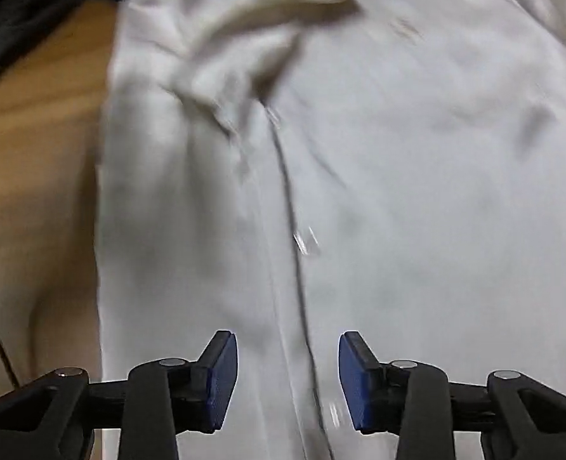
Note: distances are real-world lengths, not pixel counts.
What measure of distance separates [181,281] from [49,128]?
186mm

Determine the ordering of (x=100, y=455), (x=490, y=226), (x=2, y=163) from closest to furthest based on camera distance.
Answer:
(x=100, y=455) < (x=490, y=226) < (x=2, y=163)

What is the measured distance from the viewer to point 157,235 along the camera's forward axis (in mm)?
279

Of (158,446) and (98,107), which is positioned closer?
(158,446)

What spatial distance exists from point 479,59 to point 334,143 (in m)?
0.14

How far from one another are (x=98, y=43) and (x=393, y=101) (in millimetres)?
268

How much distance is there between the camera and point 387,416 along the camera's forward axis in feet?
0.31

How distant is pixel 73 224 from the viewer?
292 millimetres

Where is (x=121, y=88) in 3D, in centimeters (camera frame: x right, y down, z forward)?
(-12.7, -11.1, 34.3)

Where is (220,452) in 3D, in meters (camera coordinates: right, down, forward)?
(-0.032, 0.111, 0.217)

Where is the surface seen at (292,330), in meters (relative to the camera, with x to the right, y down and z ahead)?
(0.005, 0.053, 0.243)

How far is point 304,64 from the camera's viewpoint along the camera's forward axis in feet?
1.10

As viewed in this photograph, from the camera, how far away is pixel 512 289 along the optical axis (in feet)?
0.79

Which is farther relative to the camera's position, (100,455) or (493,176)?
(493,176)

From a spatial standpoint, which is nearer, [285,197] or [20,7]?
[285,197]

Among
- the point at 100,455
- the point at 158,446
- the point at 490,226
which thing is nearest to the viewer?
the point at 158,446

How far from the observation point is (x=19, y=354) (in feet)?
0.83

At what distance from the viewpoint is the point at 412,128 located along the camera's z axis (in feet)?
0.97

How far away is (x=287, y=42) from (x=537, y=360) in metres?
0.28

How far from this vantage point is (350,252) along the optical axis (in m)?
0.26

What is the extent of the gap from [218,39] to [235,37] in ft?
0.04

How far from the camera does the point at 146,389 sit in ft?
0.27

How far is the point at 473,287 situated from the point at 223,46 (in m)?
0.26
